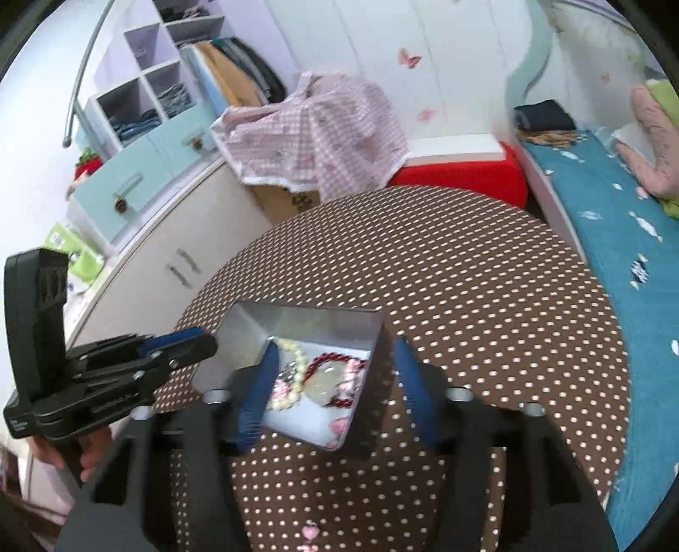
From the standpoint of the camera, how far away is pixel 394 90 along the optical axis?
1.159 meters

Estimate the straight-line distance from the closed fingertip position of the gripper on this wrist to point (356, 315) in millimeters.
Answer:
58

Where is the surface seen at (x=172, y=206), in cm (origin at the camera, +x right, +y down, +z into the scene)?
(-58.9, -27.8, 79.7)

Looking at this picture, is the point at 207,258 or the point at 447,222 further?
the point at 207,258

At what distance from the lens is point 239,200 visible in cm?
106.5

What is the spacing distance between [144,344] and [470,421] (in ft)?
0.711

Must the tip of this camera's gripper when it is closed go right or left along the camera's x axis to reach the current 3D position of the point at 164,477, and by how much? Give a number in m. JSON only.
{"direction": "left", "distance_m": 0.052}

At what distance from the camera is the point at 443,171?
1110 millimetres

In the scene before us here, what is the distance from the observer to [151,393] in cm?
11.1

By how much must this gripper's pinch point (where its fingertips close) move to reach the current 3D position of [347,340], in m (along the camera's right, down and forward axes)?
(0.010, 0.012, 0.091)

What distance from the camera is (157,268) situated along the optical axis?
2.457 feet

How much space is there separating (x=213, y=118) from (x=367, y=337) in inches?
49.63

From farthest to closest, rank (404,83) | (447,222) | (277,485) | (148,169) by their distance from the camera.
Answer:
(404,83), (148,169), (447,222), (277,485)

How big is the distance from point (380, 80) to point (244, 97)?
0.745m

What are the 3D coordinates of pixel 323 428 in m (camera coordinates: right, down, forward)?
(-0.009, 0.120, 0.193)

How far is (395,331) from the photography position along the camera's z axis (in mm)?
235

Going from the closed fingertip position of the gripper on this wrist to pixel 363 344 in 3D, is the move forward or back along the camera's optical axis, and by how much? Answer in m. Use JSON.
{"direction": "forward", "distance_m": 0.087}

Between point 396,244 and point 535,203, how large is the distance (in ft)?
4.078

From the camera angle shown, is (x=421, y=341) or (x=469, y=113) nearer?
(x=421, y=341)

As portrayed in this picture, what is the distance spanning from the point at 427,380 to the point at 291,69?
1.669m

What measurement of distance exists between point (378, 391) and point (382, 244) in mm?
200

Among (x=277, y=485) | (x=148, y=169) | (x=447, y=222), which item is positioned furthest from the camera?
(x=148, y=169)

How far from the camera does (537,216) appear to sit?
1008 millimetres

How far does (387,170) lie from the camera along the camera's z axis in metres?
1.169

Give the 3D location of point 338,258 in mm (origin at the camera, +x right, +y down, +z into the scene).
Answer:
(4, -31, 333)

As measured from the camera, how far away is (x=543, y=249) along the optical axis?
22.0 centimetres

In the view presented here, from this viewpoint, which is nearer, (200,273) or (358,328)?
(358,328)
